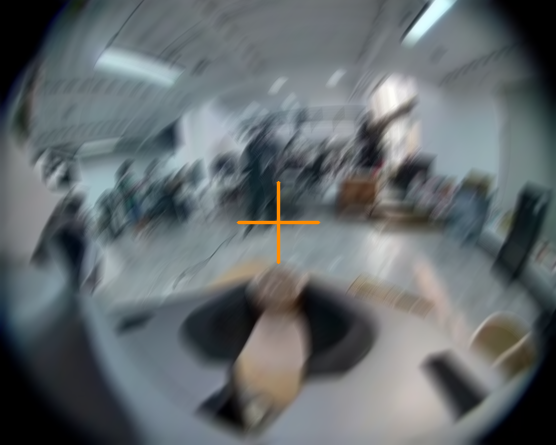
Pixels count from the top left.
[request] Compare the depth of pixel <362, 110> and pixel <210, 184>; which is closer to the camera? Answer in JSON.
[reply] {"answer": "pixel <210, 184>"}
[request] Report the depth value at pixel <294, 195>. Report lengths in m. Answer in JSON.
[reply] {"answer_m": 2.45}
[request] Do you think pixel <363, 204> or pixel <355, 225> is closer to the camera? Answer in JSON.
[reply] {"answer": "pixel <355, 225>"}
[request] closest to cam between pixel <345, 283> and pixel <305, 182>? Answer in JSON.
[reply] {"answer": "pixel <345, 283>"}
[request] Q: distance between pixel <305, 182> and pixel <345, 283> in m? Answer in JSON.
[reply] {"answer_m": 2.90}
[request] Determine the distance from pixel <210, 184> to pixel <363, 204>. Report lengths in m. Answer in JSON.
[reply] {"answer_m": 3.12}
